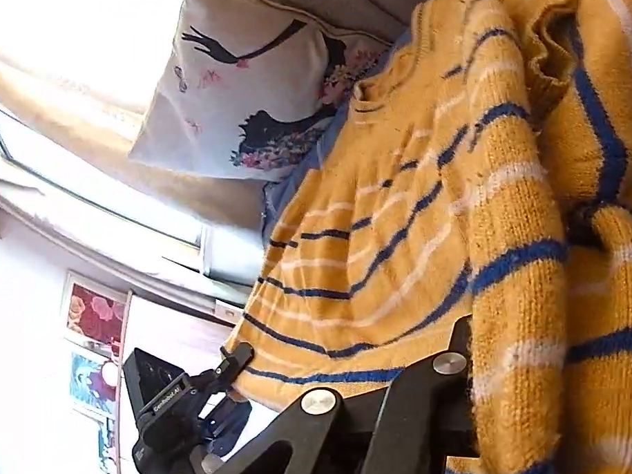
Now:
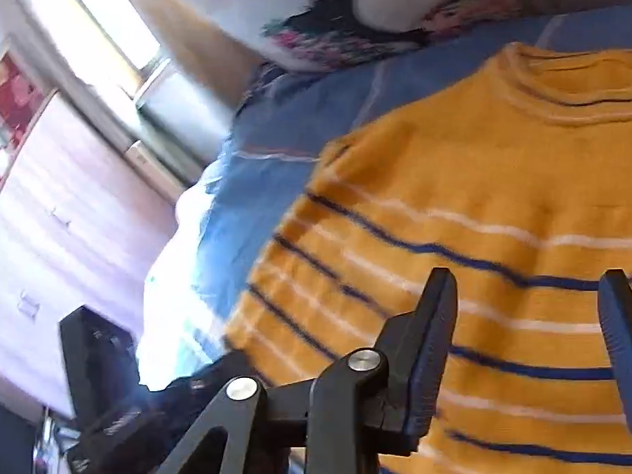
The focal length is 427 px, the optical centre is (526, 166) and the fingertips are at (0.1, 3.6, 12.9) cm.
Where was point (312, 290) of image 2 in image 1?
[272, 299]
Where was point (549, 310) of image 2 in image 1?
[356, 245]
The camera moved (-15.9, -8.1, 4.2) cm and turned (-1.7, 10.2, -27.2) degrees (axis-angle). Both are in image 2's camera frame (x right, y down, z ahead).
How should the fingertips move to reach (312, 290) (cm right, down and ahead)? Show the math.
In image 1: (272, 299)
Lens distortion: too large to triangulate
Depth ≈ 23.1 cm
Right of the camera ≈ -13.1 cm
Down from the camera ≈ 7.6 cm
Offset = (right, down, depth) - fingertips = (-13.1, 7.6, 23.1) - (0.1, 3.6, 12.9) = (-13.2, 4.0, 10.2) cm
Between the fingers? no
